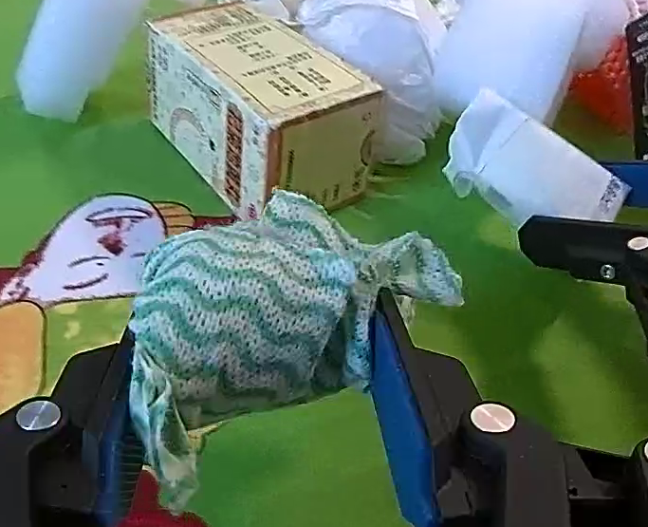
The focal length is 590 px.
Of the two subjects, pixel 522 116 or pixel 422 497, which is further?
pixel 522 116

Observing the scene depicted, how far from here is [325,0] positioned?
235 mm

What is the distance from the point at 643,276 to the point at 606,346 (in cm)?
5.2

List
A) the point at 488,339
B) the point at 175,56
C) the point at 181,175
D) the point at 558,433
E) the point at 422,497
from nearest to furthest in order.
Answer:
the point at 422,497 → the point at 558,433 → the point at 488,339 → the point at 175,56 → the point at 181,175

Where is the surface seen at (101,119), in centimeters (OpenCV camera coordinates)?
(-10.6, -6.7, 25.7)

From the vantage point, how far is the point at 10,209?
20.5 cm

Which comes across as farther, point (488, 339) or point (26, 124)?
point (26, 124)

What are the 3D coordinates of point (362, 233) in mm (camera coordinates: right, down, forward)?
(15, -11, 221)

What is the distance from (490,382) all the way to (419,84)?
0.418 ft

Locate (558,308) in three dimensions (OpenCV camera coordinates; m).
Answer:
(0.086, 0.019, 0.203)

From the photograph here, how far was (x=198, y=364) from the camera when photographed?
95mm

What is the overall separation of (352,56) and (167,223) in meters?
0.103

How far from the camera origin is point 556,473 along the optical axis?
7.3cm

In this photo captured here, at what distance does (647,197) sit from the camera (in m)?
0.199

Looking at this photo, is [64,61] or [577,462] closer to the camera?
[577,462]

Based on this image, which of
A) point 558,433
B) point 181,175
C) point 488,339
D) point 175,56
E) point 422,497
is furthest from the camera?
point 181,175

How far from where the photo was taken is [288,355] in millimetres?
103

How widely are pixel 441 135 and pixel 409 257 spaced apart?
16.4 centimetres

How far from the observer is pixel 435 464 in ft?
0.261

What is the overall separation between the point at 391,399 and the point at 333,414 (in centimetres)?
6.9

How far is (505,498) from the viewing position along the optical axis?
0.069 m

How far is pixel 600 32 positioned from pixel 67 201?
0.263 metres

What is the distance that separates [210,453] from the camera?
152mm
